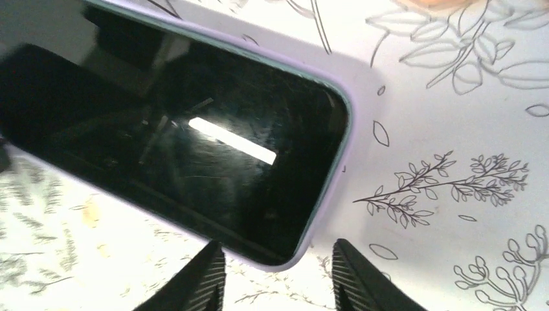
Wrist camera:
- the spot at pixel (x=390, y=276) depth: 11 centimetres
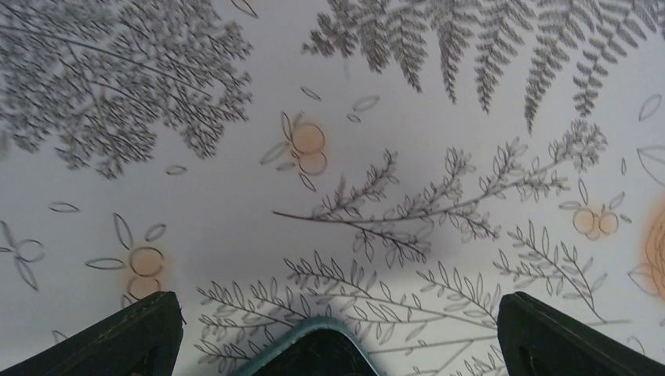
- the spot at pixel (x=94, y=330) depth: 7 centimetres
